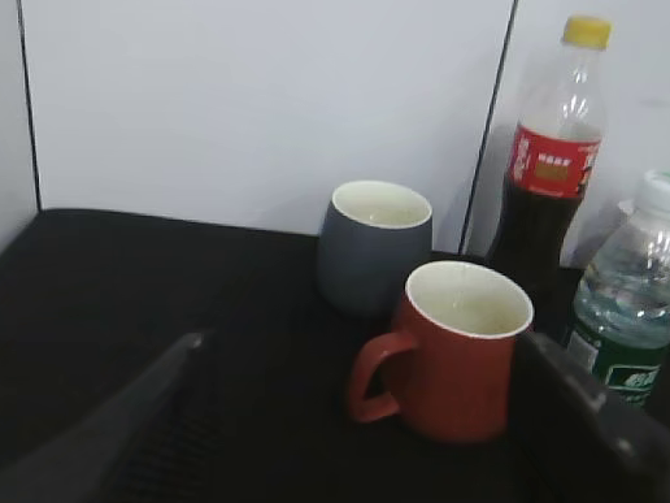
How much is the distance from the grey cup seen at <374, 243> to the red cup seen at <448, 351> (cm)? 12.3
checking depth order, the red cup seen at <448, 351> or the cola bottle seen at <553, 164> nearer the camera? red cup
Depth of the spot at <56, 415> from the viewer (cm)? 38.0
Say the depth of the spot at <438, 329>. Use cm. 36.2
In this image, is the grey cup seen at <374, 243> over 30 centimeters away from the camera? Answer yes or no. Yes.
In three-dimensional space, how far apart are the spot at <56, 415> and the cola bottle seen at <553, 164> (cm)? 36.3
Which is nearest the camera out of the spot at <427, 407> and the spot at <392, 115>? spot at <427, 407>
